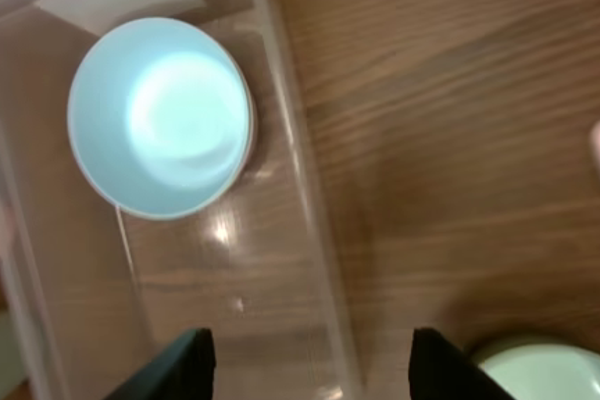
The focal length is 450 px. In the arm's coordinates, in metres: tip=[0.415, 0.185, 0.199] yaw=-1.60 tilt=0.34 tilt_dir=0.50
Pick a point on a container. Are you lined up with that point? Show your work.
Container: at (120, 279)
Spot straight below the gripper: (360, 199)
Offset right in the picture: about -0.180 m
Offset up in the picture: about -0.068 m
Picture right, in the arm's axes = (cos(yaw), sin(yaw)) = (cos(-1.60), sin(-1.60)) = (-0.029, -1.000)
Picture up, in the arm's axes = (-sin(yaw), cos(yaw)) = (1.000, -0.029)
Move = offset right * picture right + offset up * picture up = -0.180 * (-0.029, -1.000) + (-0.068) * (1.000, -0.029) = (-0.063, 0.182) m
New position = tip + move = (0.415, 0.185) + (-0.063, 0.182) = (0.352, 0.367) m
Distance to move = sqrt((-0.063)^2 + 0.182^2) = 0.193 m
Lined up (within 0.02 m)? 0.193 >= 0.02, so no
